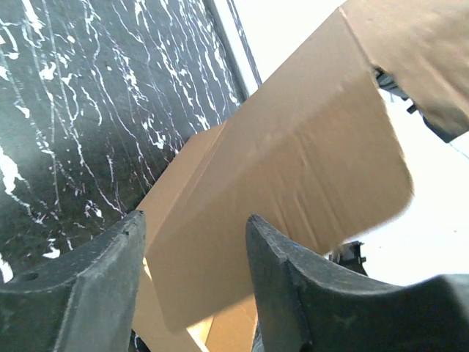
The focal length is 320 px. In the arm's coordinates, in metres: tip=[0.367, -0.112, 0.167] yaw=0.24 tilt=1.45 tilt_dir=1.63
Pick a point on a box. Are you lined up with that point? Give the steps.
Box: pixel (301, 164)
Going straight down, the gripper lands at: (22, 256)
Gap right in the picture ≈ 0.015 m
Gap up in the picture ≈ 0.019 m
Picture right, in the arm's axes = (cos(yaw), sin(yaw)) = (cos(0.24), sin(0.24)) = (0.971, 0.238)
Picture up, in the arm's axes = (-sin(yaw), cos(yaw)) = (-0.238, 0.971)
Move = gap right · picture right + gap up · picture up = 0.015 · (0.971, 0.238) + 0.019 · (-0.238, 0.971) = (0.010, 0.022) m
New position = tip + move = (0.367, -0.112) + (0.010, 0.022) = (0.377, -0.090) m
Distance to move = √(0.010² + 0.022²) = 0.024 m
Lined up (within 0.02 m)? 0.024 ≥ 0.02, so no
